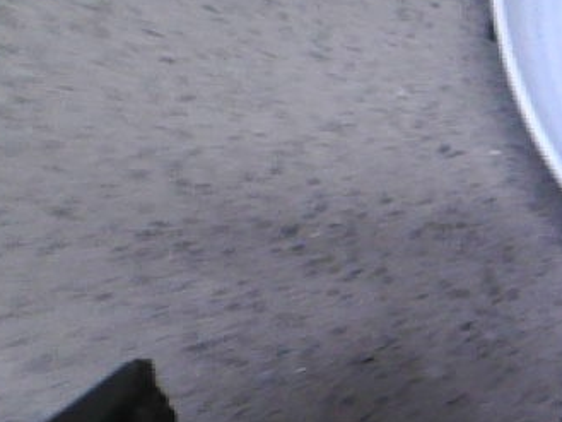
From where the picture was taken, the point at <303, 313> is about 0.23 metres away.
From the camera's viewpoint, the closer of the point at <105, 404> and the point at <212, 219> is the point at <105, 404>.
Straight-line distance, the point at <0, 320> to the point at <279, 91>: 0.10 metres.
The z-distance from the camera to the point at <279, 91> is 0.25 metres.
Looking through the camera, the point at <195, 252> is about 0.24 metres away.
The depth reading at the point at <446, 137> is 0.24 metres.
